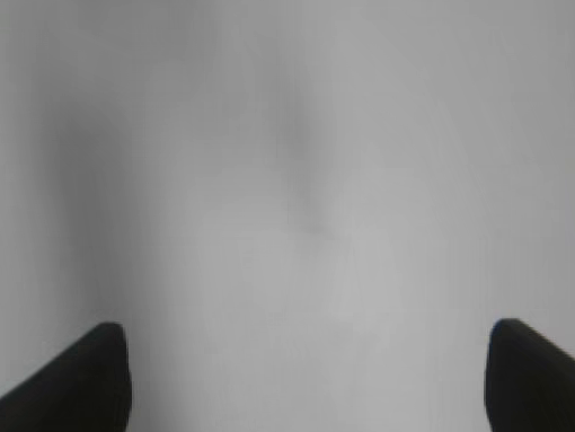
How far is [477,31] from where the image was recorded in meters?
0.28

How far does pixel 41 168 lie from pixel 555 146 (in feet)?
0.87

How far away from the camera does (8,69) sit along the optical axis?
0.953ft

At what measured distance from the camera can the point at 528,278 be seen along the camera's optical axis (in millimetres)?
290

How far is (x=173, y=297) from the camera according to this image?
302mm

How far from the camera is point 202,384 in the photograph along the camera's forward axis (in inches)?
12.13

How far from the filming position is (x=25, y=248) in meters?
0.30

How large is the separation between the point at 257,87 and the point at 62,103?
10.2cm

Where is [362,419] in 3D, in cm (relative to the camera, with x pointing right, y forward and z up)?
(4.1, 30.6, -11.0)

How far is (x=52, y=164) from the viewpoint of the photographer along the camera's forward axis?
296 millimetres

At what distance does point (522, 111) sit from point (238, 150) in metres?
0.15

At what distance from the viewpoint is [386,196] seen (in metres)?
0.29

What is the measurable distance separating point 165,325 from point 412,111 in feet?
0.57

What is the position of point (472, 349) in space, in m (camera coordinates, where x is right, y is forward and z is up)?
(0.099, 0.297, -0.071)

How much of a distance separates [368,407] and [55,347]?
173 mm

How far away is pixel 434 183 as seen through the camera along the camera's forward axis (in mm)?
286

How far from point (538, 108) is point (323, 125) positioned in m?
0.11

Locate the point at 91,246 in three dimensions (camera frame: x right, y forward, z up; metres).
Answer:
(-0.105, 0.300, -0.016)
